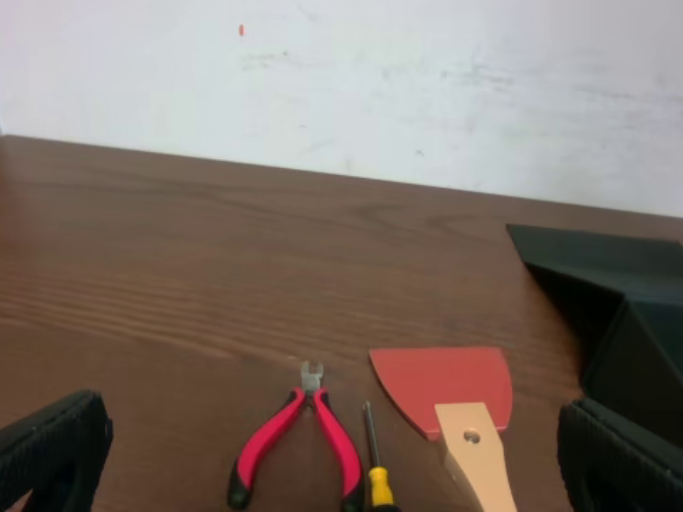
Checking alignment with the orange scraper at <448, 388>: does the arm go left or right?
My answer: right.

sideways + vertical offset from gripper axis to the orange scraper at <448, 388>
Shift 2.9 inches to the right and 5.5 inches down.

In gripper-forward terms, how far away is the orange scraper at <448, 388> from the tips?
The orange scraper at <448, 388> is 6.5 inches ahead.

